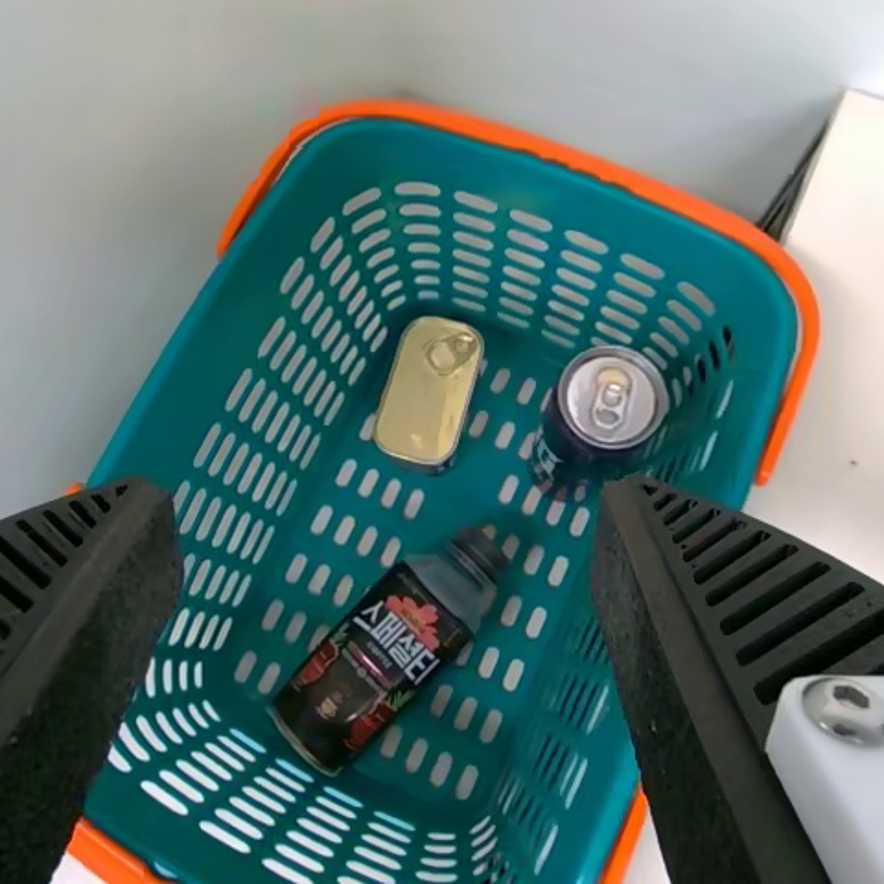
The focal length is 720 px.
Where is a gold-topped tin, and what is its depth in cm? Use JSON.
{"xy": [428, 391], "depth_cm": 47.5}
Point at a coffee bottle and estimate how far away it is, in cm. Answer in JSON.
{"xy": [382, 654], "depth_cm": 41.3}
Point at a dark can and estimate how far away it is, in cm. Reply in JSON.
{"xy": [614, 396], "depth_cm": 36.3}
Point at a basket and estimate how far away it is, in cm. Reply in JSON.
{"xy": [126, 461], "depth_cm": 31.5}
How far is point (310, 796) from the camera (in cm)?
41.0
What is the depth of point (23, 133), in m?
0.311
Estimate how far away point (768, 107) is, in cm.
45.2
